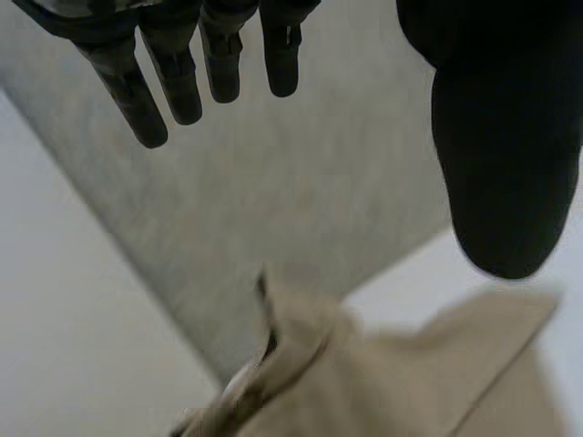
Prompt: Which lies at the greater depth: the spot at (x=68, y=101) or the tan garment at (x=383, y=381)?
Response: The spot at (x=68, y=101), by depth.

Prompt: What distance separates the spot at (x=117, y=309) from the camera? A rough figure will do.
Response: Somewhere near 18 inches.

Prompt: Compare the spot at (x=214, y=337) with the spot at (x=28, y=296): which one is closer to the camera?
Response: The spot at (x=28, y=296) is closer to the camera.

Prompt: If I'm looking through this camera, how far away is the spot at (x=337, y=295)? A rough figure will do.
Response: I'd say 22 inches.

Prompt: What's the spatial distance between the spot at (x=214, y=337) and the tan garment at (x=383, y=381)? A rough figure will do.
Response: Approximately 13 inches.

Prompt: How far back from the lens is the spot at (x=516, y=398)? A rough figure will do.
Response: The spot at (x=516, y=398) sits about 9 inches away.

